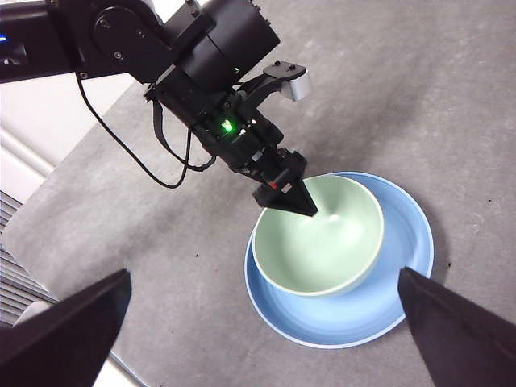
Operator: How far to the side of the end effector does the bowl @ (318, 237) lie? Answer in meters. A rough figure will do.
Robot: Right by 0.06 meters.
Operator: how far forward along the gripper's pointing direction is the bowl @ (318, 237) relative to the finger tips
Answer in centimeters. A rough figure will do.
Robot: 27 centimeters.
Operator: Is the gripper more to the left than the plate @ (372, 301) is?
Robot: Yes.
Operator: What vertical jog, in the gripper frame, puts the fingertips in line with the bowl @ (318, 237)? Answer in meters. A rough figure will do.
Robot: Down by 0.13 meters.
